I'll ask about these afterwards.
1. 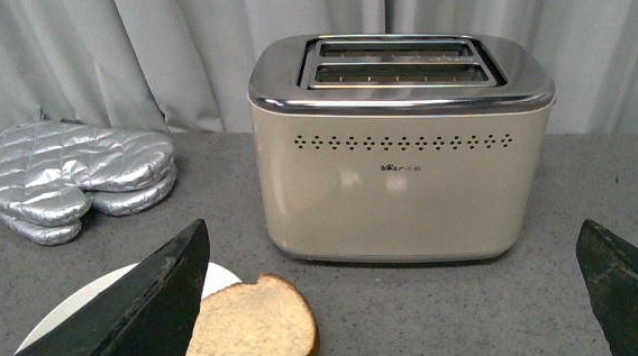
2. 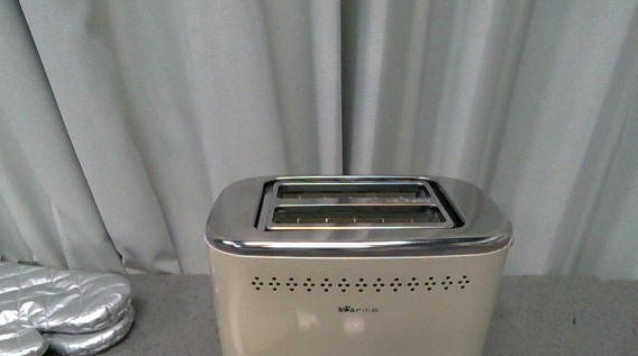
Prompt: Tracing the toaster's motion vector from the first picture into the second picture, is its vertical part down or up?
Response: Down

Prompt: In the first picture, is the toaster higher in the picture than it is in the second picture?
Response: Yes

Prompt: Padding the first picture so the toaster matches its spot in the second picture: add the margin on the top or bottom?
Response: Top

